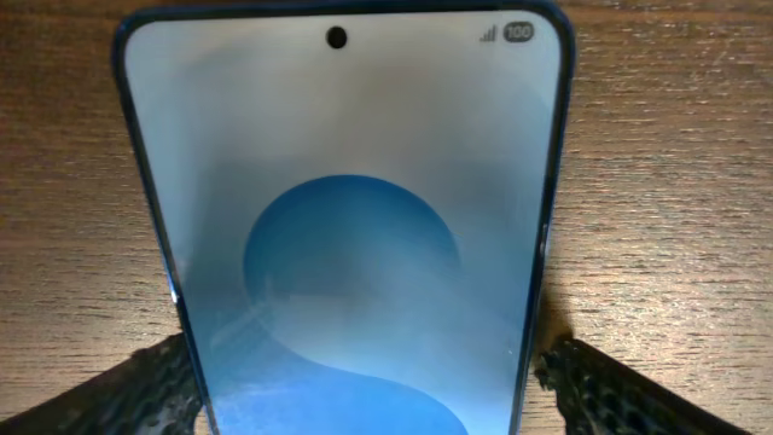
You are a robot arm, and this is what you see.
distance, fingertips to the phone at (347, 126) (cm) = 5.7
